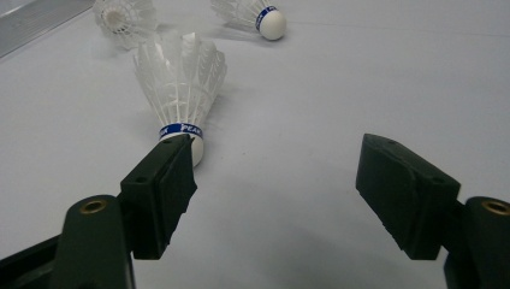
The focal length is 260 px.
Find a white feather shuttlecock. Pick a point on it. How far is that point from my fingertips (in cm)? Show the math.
Where the fingertips would meet: at (275, 159), depth: about 11.2 cm
White feather shuttlecock: at (179, 62), depth: about 15.8 cm
Ahead = object depth - fingertip depth = 15.8 - 11.2 = 4.6 cm
Right of the fingertips: about -5.4 cm
Down from the fingertips: about -5.6 cm
Distance = sqrt(ahead^2 + right^2 + down^2) = sqrt(4.6^2 + (-5.4)^2 + (-5.6)^2) = 9.0 cm
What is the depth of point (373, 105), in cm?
17.7
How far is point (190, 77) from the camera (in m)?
0.159
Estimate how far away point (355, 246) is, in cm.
11.9
